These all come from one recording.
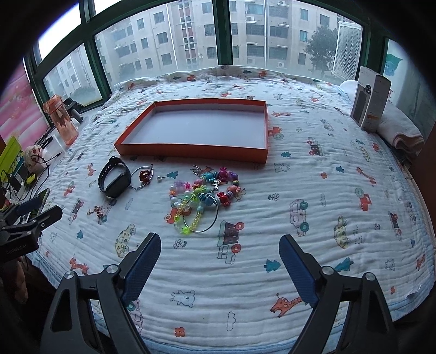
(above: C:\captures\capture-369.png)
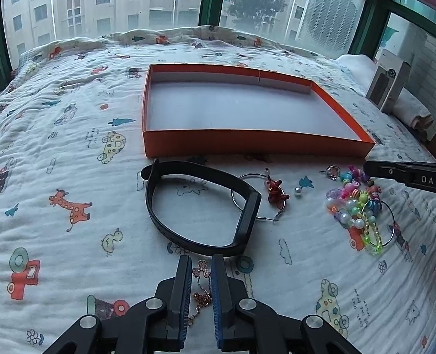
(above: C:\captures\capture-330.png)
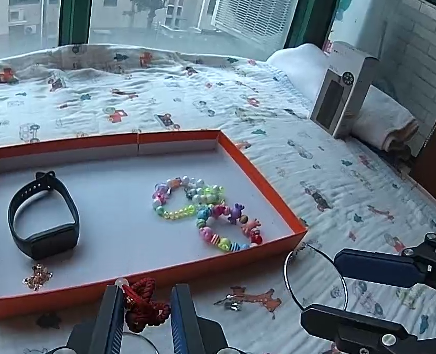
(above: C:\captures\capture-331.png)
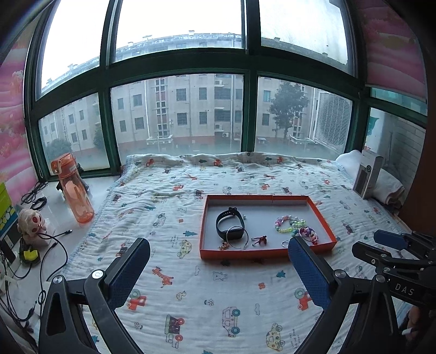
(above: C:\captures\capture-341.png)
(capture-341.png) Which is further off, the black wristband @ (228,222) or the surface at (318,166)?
the surface at (318,166)
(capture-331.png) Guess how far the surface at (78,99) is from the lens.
18.0 in
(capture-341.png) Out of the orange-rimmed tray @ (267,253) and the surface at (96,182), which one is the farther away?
the surface at (96,182)
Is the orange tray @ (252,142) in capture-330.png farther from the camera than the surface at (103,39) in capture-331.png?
nope
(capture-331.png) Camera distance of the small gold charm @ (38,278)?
8.6 in
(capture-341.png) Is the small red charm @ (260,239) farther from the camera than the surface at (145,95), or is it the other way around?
the surface at (145,95)
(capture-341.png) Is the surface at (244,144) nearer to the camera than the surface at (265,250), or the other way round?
the surface at (265,250)
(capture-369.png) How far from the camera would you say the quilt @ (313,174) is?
9.5 in
